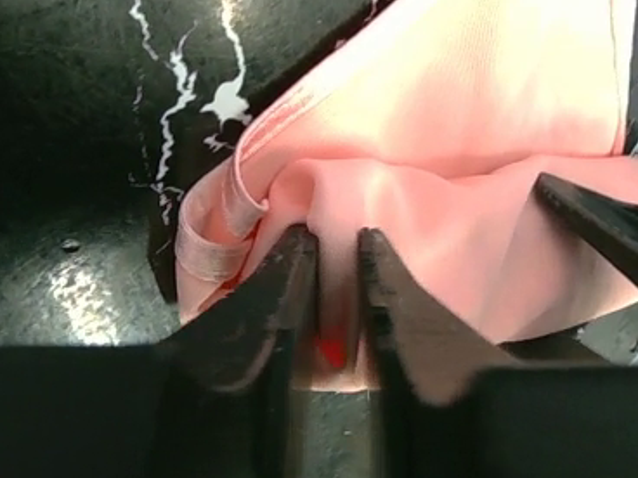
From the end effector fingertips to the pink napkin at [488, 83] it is 71mm.
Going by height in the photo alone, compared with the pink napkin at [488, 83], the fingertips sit lower.
